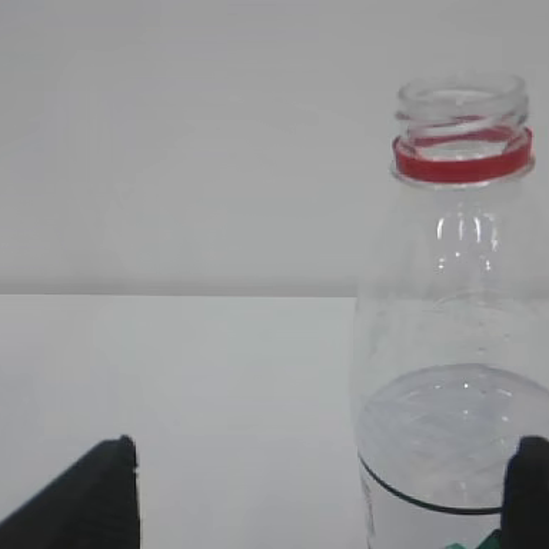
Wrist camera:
> Align with the bottle at pixel (463,368): left or right?
right
> How far is the bottle at pixel (463,368) beyond where the jaws currently end, along the gripper axis? Give it in millimeters. Leave out the unit.
55
